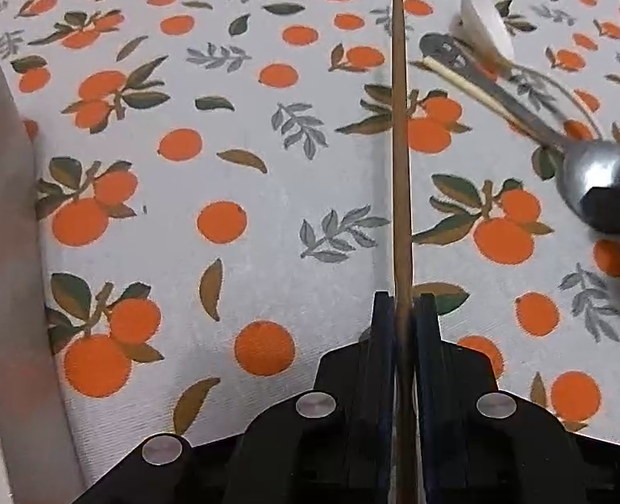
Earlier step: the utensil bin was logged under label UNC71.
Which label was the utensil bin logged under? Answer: UNC71
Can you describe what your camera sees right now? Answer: A black two-fingered gripper reaches in from the bottom, with a long thin brown stick between its fingers. Below it is a white cloth printed with orange fruit and leaves. Some spoon-like utensils lie at the upper right, and a pale edge of something runs down the left side.
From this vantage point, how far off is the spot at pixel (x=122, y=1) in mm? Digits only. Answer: 292
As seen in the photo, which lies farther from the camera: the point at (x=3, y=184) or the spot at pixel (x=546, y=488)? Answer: point at (x=3, y=184)
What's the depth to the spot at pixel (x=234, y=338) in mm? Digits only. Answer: 177
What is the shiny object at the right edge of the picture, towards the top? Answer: It is a metal spoon-like utensil with a rounded bowl.
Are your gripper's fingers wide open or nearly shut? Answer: Nearly shut
